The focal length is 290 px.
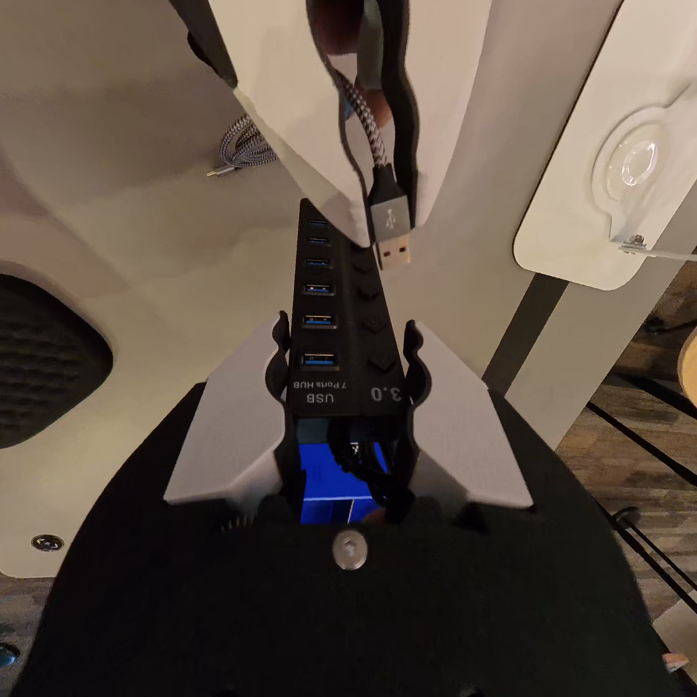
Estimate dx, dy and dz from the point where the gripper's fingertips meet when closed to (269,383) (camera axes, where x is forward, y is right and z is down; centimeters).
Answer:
(-5.9, -2.6, 2.6)

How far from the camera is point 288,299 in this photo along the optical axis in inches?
11.55

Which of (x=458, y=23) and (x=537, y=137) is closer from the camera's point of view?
(x=458, y=23)

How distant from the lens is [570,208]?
0.292 meters

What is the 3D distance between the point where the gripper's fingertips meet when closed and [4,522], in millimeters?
518

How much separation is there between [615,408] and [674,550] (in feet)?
7.471

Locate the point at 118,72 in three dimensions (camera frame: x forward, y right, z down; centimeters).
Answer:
(20.4, -16.1, -19.3)

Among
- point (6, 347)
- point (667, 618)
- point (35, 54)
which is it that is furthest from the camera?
point (667, 618)

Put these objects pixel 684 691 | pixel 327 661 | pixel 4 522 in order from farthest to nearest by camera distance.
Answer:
pixel 684 691, pixel 4 522, pixel 327 661

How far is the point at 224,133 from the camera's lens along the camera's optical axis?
22.8 centimetres

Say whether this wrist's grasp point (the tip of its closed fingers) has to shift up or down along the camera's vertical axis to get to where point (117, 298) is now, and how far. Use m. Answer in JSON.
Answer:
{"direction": "up", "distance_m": 0.031}

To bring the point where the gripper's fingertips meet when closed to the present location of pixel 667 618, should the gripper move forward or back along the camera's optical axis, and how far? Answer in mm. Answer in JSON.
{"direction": "forward", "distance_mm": 3244}

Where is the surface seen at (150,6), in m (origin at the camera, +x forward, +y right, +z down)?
(0.193, -0.131, -0.226)

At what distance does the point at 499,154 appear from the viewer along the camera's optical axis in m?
0.264

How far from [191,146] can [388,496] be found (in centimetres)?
28.0

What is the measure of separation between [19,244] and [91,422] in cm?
18.4

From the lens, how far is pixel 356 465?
0.325 ft

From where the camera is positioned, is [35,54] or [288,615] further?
[35,54]

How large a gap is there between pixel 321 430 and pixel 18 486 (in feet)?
1.505

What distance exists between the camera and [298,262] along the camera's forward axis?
15.7 centimetres

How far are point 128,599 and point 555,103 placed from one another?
38.9 cm

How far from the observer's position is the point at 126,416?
322mm

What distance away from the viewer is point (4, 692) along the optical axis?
6.501 feet

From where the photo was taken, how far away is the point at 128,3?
19.1 centimetres

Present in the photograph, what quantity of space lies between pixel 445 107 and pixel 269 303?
236 mm

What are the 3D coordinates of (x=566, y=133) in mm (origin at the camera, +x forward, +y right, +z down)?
(261, 194, -192)

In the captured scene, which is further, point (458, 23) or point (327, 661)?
point (458, 23)
